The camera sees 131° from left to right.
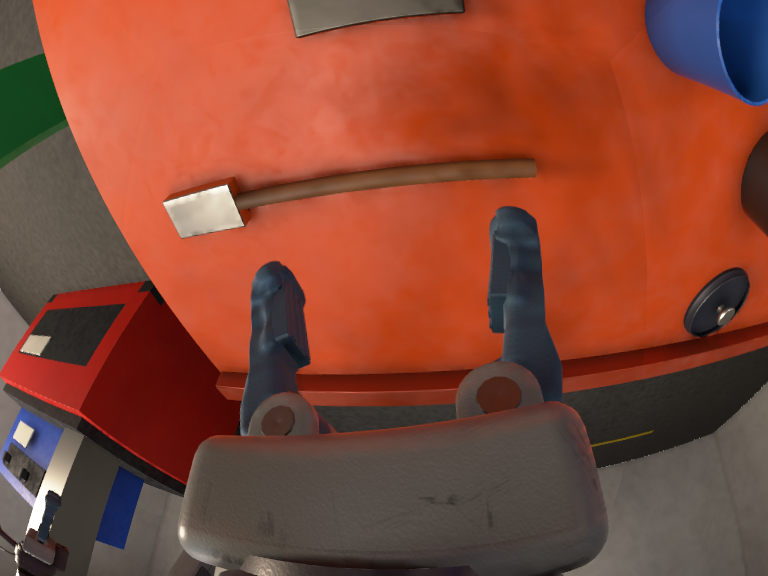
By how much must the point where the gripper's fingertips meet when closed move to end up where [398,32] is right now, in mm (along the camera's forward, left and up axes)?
(53, -7, 156)

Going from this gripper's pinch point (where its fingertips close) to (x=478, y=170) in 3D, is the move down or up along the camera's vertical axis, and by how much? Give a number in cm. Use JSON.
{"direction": "up", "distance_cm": 7.3}

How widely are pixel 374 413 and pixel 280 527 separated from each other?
247.3 centimetres

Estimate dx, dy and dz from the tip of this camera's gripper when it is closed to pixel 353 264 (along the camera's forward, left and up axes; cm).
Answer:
(19.1, 3.1, 1.0)

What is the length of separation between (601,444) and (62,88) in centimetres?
421.6

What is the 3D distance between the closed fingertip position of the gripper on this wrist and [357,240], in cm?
17.6

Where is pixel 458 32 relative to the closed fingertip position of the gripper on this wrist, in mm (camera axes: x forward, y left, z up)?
(49, -47, 156)

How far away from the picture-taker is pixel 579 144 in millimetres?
213

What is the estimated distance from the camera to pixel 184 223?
0.27 meters

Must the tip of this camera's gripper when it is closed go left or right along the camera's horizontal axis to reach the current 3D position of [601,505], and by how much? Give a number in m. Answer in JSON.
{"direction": "right", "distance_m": 0.027}

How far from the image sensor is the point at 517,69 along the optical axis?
18.4cm

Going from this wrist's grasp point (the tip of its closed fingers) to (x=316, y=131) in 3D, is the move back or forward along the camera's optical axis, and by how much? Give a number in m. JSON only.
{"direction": "forward", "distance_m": 0.105}

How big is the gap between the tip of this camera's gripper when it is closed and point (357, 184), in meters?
0.14

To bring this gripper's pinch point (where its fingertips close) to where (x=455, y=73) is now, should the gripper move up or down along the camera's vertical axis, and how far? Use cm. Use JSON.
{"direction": "up", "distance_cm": 13.4}

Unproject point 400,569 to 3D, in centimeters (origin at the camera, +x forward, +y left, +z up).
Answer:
(3.2, -0.2, -3.6)

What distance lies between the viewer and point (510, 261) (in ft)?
0.30

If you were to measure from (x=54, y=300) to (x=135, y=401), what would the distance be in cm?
147.7

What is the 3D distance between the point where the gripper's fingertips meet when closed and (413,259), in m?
0.18

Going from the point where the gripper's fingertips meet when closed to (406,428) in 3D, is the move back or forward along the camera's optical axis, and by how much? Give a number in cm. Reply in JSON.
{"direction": "back", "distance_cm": 7.3}

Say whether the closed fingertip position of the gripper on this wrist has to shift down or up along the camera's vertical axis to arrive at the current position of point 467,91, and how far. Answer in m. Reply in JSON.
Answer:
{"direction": "up", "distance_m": 0.124}
